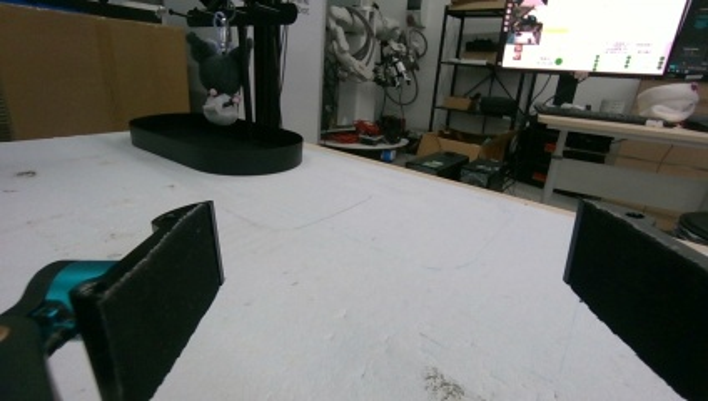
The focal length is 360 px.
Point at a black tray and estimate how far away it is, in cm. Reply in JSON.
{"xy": [249, 154], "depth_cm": 41.7}
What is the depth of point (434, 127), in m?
3.444
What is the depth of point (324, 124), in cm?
306.9
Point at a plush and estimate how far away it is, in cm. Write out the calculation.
Pixel: (219, 64)
Endpoints: (210, 120), (218, 48)
Size in pixels = √((218 − 210)² + (120 − 48)²) = 72 px
Physical size ≈ 10.4 cm
Distance = focal length × physical size / size in pixels = 360 × 10.4 / 72 = 52.0 cm
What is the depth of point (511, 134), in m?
2.647
